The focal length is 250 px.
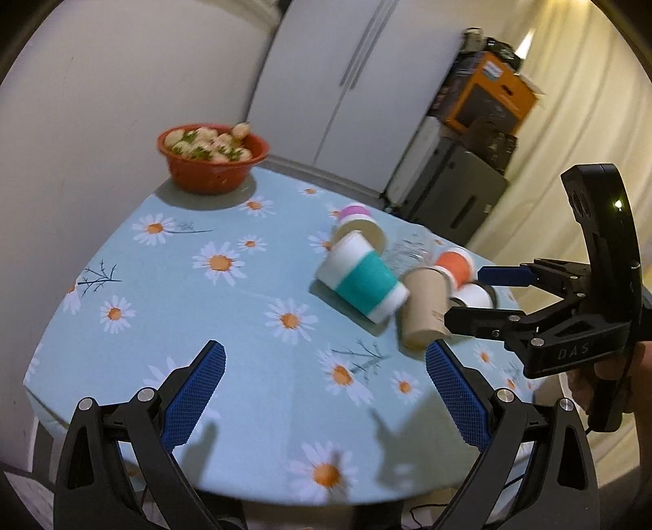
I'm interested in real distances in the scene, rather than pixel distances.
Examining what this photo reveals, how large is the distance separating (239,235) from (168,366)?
0.19 metres

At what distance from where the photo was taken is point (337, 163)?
151.7cm

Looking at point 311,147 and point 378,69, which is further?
point 311,147

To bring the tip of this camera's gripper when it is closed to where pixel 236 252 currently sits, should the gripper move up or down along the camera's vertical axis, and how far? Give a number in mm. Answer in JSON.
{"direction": "up", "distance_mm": 59}

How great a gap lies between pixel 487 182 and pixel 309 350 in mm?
1247

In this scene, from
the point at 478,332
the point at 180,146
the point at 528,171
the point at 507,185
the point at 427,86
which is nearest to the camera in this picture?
the point at 478,332

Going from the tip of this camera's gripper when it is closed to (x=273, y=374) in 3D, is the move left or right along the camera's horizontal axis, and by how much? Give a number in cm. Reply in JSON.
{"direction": "left", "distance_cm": 4.8}

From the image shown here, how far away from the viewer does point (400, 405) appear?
0.23 meters

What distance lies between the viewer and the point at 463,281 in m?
0.35

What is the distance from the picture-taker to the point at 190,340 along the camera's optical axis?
196 mm

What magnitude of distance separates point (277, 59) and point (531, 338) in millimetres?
1618

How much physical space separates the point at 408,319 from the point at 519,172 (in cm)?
128.0

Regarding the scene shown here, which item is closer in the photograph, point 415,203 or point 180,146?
point 180,146

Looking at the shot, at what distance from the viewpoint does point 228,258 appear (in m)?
0.28

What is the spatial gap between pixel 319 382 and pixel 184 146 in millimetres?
334

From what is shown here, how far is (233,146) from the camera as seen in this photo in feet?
1.15

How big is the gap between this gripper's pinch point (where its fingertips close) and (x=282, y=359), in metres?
0.11

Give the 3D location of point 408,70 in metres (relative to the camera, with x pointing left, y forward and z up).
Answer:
(-0.476, 1.060, 1.177)

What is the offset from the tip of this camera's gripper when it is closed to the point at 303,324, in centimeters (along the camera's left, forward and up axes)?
(2.4, 12.6, -1.9)

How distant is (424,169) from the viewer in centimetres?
126.0

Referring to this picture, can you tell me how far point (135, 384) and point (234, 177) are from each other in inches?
11.85

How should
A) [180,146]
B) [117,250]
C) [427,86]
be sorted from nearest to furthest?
[117,250] < [180,146] < [427,86]

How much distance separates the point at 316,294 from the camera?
29.2 centimetres

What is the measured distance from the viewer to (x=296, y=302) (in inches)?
10.74

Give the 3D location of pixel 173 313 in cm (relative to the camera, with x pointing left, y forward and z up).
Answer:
(14.6, 20.5, -3.8)

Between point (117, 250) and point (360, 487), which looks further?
point (117, 250)

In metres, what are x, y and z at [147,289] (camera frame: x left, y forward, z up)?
(0.182, 0.208, -0.017)
